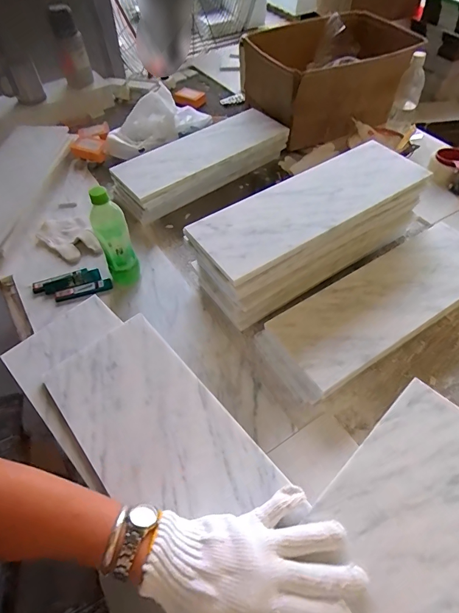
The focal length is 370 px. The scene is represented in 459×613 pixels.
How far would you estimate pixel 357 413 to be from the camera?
0.607 meters

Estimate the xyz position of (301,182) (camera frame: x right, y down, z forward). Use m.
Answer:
(0.135, -0.232, 0.693)

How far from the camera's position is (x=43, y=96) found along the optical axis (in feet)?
3.672

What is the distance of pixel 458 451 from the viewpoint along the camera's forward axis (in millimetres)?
393

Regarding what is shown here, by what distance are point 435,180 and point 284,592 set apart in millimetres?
951

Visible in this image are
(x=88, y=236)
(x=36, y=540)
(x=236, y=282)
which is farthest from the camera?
(x=88, y=236)

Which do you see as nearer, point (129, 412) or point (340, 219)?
point (129, 412)

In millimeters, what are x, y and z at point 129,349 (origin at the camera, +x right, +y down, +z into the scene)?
(-133, 57, 496)

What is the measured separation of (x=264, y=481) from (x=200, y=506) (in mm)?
70

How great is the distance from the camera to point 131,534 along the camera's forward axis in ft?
1.013

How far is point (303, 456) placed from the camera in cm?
56.1

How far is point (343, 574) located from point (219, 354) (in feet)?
1.297

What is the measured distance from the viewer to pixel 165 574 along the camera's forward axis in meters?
0.300

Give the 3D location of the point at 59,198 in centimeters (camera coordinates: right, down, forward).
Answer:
(-42.7, -27.1, 93.0)

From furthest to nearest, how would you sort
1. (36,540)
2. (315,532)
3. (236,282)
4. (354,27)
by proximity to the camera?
(354,27) > (236,282) > (315,532) > (36,540)

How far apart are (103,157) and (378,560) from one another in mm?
1079

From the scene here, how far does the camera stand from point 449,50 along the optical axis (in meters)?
2.096

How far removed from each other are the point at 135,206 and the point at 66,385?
0.517 m

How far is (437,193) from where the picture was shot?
2.920ft

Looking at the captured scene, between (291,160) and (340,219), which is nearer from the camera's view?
(340,219)

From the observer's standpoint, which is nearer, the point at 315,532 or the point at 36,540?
the point at 36,540

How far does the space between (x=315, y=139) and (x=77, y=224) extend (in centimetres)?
69.5

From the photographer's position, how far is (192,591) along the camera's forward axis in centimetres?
29.7
